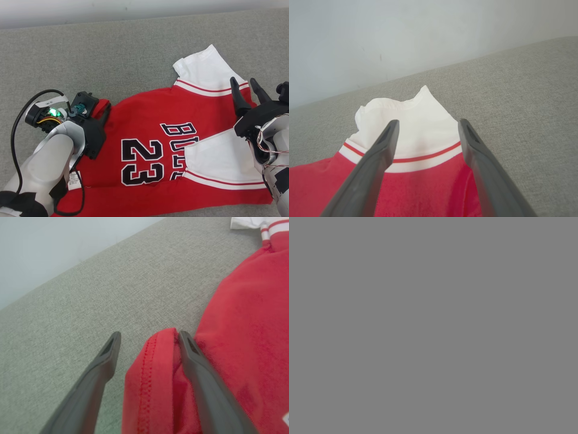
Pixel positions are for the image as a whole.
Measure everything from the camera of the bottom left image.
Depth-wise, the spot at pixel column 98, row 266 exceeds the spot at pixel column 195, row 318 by 0.078 m.
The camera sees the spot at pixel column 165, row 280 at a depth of 0.161 m.
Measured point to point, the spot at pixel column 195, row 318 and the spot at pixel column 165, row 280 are 0.059 m apart.
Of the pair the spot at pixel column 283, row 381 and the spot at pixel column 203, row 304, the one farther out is the spot at pixel column 203, row 304.
